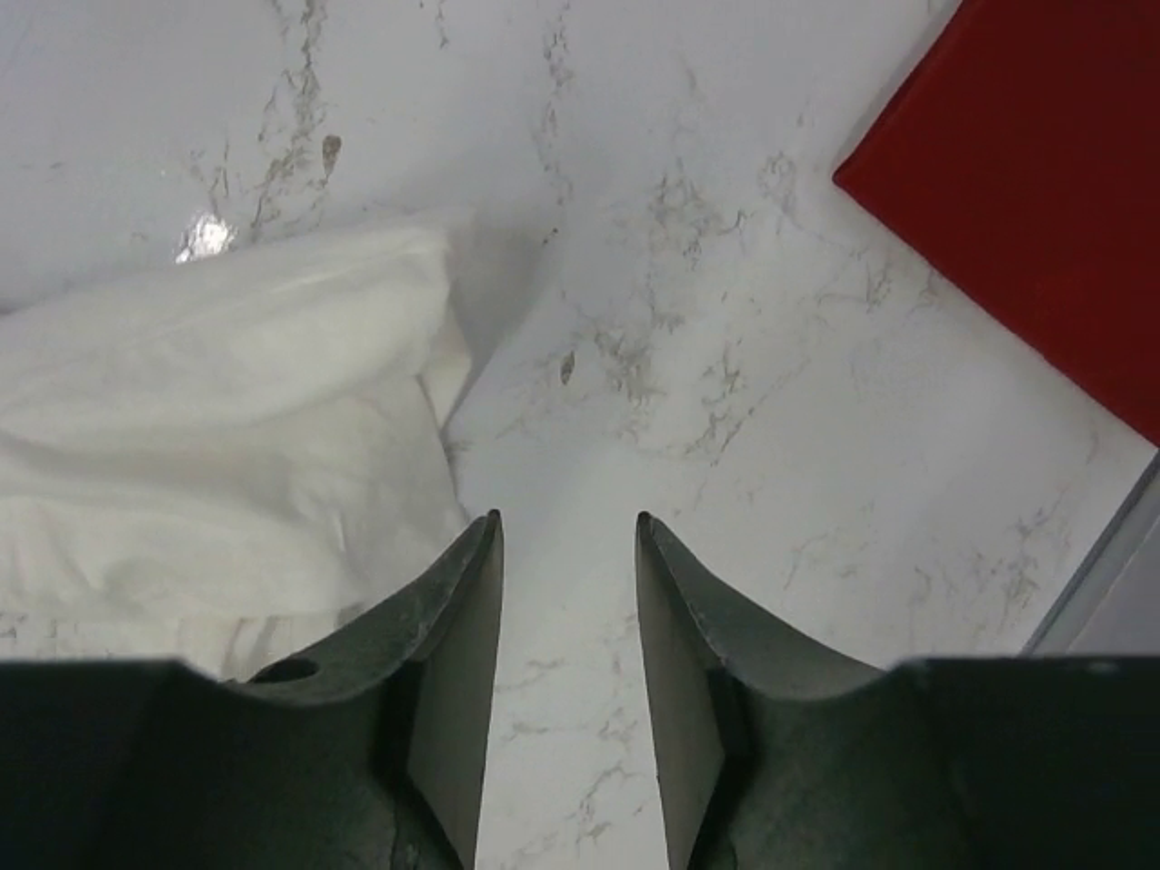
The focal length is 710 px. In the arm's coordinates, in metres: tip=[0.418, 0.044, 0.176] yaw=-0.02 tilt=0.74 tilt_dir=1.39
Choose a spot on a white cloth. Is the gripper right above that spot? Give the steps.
White cloth: at (227, 475)
Going straight down, the gripper lands at: (517, 434)
Gap right in the picture ≈ -0.111 m
Gap up in the picture ≈ -0.009 m
Picture right, in the arm's axes = (cos(yaw), sin(yaw)) = (cos(-0.02), sin(-0.02)) = (1.000, -0.020)
Picture up, in the arm's axes = (-sin(yaw), cos(yaw)) = (0.020, 1.000)
Move = gap right × picture right + gap up × picture up = -0.111 × (1.000, -0.020) + (-0.009) × (0.020, 1.000) = (-0.111, -0.007) m
Goal = tip + move = (0.418, 0.044) + (-0.111, -0.007) = (0.307, 0.037) m
Distance to move = √((-0.111)² + (-0.007)²) = 0.111 m
Lined up (within 0.02 m)? 0.111 ≥ 0.02, so no
